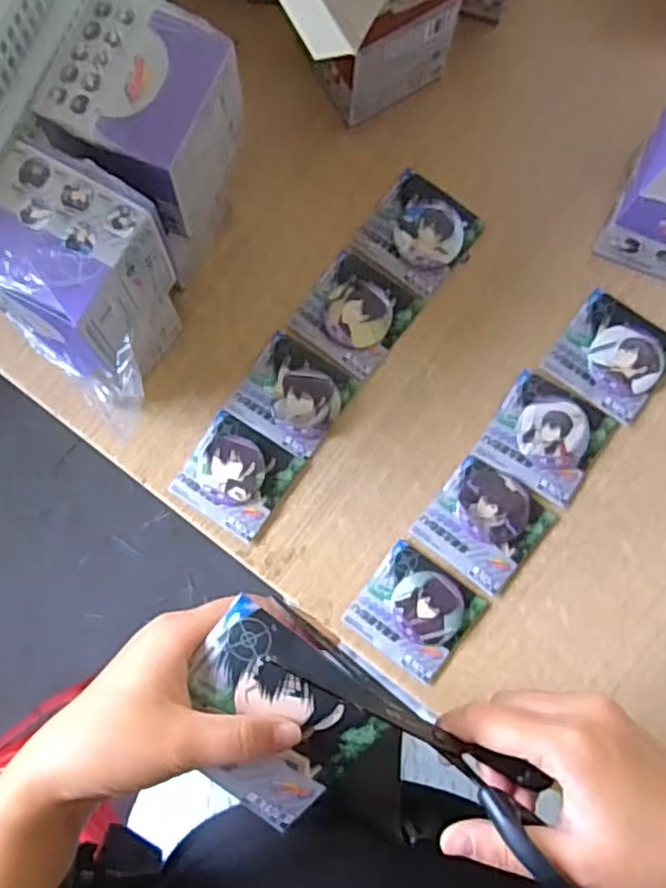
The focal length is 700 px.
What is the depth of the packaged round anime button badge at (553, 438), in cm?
56.1
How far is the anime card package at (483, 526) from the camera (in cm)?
55.7
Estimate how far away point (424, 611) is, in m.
0.550
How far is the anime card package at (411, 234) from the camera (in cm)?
59.0
